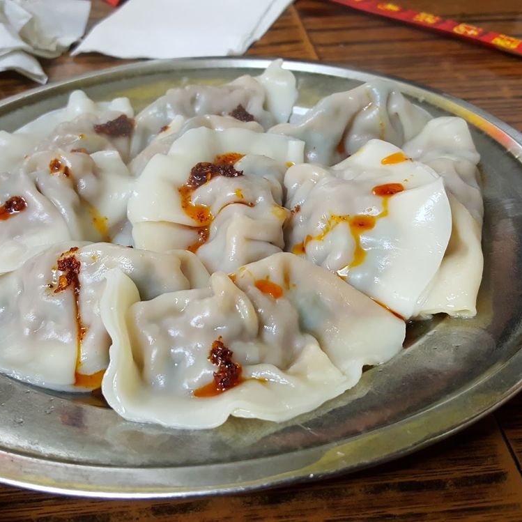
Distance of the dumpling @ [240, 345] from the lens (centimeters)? 28.5 centimeters.
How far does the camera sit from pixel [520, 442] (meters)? The depth is 0.273 meters.
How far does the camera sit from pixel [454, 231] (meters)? Pixel [454, 231] sits about 0.313 meters away.
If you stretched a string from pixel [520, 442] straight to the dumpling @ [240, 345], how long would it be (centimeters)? It's about 8.7 centimeters.
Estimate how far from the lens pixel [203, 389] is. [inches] 11.0 inches, roughly.
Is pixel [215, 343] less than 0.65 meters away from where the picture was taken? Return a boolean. True
